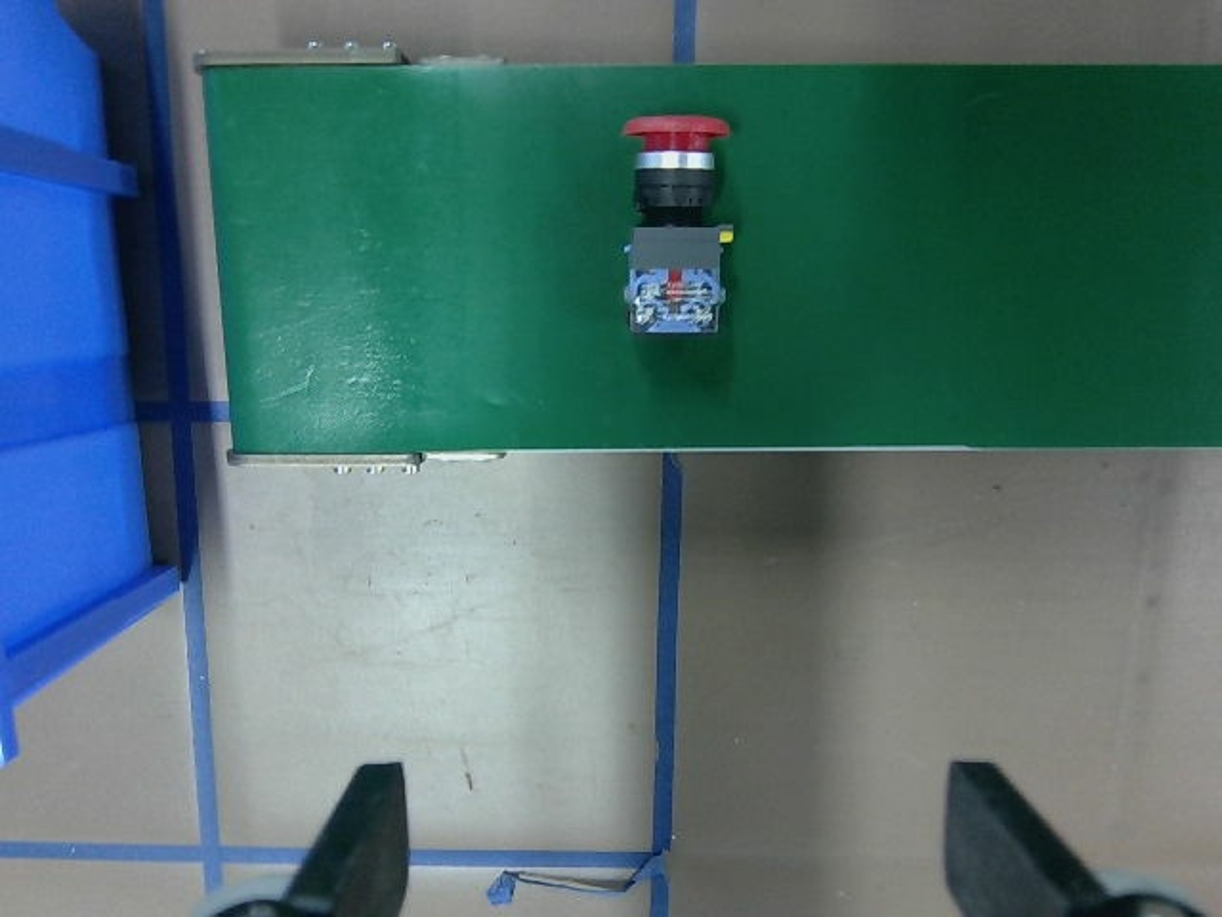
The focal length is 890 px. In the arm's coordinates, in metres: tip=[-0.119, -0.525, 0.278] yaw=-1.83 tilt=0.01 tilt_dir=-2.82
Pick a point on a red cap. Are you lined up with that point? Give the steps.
Red cap: pixel (669, 132)
Where the gripper would land: (640, 507)
Error right in the picture ≈ 0.011 m
Error up in the picture ≈ 0.158 m
Picture right, in the arm's axes = (cos(yaw), sin(yaw)) = (cos(-1.83), sin(-1.83)) = (-0.256, -0.967)
Picture up, in the arm's axes = (-sin(yaw), cos(yaw)) = (0.967, -0.256)
Move = error right · picture right + error up · picture up = 0.011 · (-0.256, -0.967) + 0.158 · (0.967, -0.256) = (0.150, -0.051) m
Target = tip + move = (-0.119, -0.525) + (0.150, -0.051) = (0.031, -0.576) m
Distance to move = √(0.150² + (-0.051)²) = 0.158 m
Lined up (within 0.02 m)? 0.158 ≥ 0.02, so no
